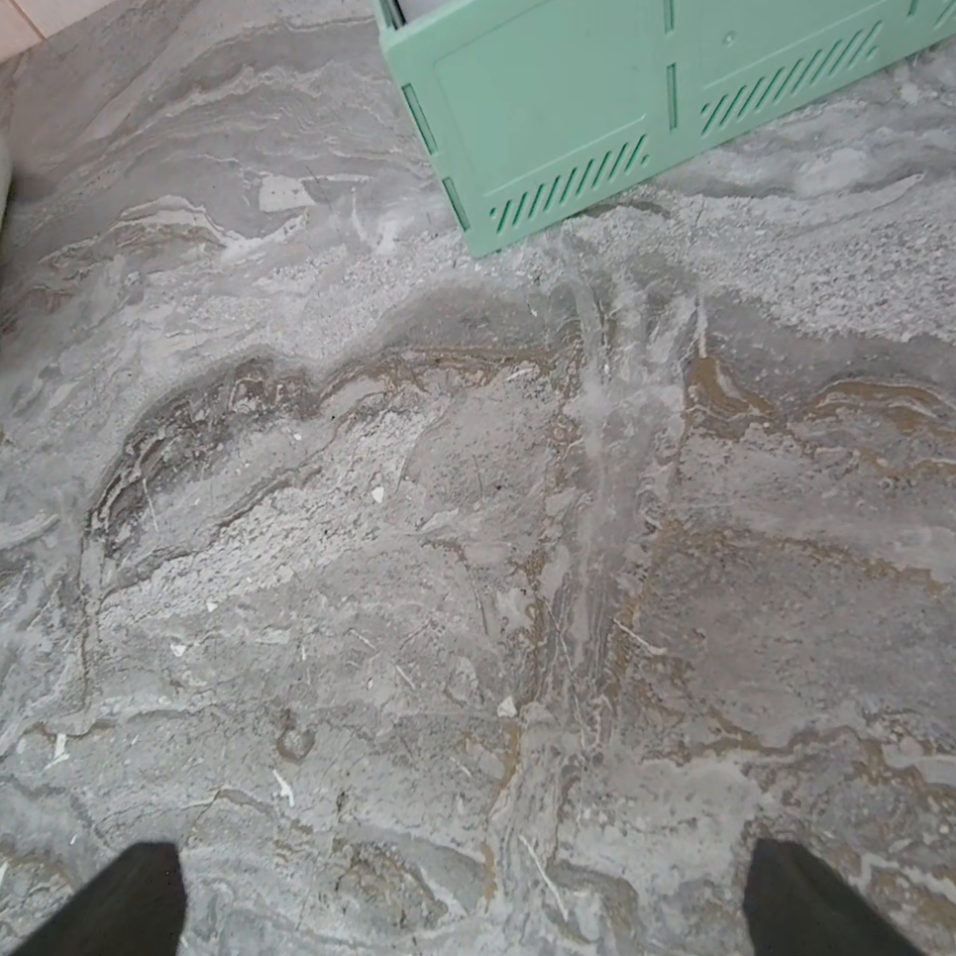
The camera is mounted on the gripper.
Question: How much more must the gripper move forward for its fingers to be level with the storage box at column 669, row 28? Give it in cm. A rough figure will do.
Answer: 18 cm.

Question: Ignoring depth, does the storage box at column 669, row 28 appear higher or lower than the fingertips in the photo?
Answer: Higher.

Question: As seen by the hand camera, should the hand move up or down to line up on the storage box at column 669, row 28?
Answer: Up.

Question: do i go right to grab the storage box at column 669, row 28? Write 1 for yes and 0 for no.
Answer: 1

